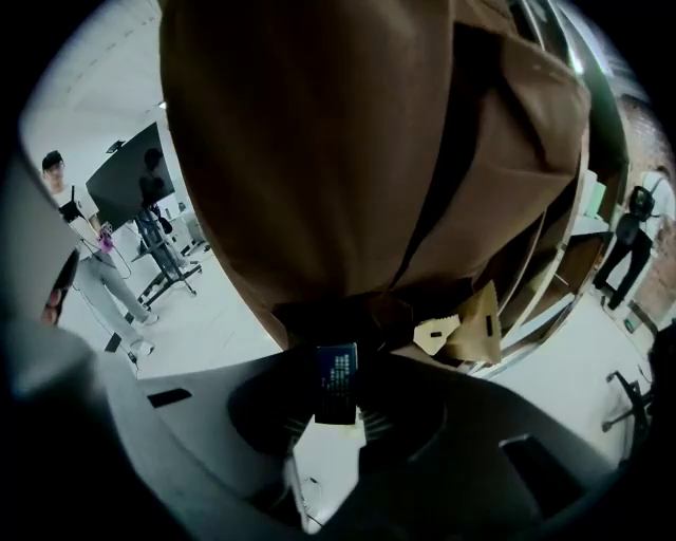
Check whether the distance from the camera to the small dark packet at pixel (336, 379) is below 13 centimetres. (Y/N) Y
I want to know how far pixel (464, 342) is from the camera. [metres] Depth: 0.10 metres.
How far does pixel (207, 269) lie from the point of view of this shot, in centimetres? About 192 centimetres from the camera.
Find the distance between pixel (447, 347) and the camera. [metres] I'd estimate 0.12 metres.
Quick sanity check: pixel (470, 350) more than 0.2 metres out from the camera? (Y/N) N
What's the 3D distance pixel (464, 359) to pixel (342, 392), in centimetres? They're about 13 centimetres apart.
